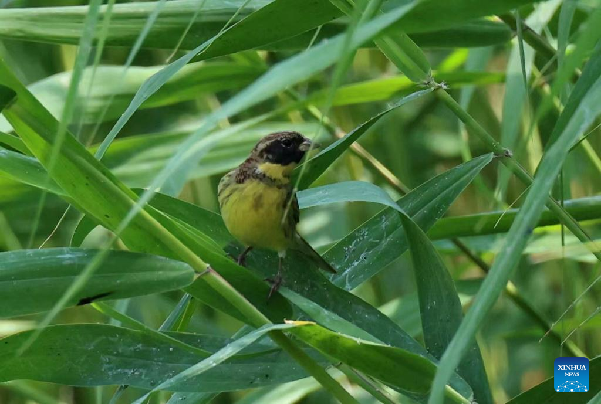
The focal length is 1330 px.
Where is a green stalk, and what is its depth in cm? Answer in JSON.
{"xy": [475, 225], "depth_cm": 83.2}
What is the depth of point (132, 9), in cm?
75.5
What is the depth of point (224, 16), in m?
0.759
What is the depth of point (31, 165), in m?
0.662
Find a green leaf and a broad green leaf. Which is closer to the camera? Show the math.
Green leaf: at (442, 309), depth ≈ 71.5 cm
Broad green leaf: at (424, 40), depth ≈ 81.7 cm
Comparison: 71.5 < 81.7
Closer to the camera: green leaf
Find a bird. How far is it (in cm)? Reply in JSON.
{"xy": [267, 200], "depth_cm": 86.5}
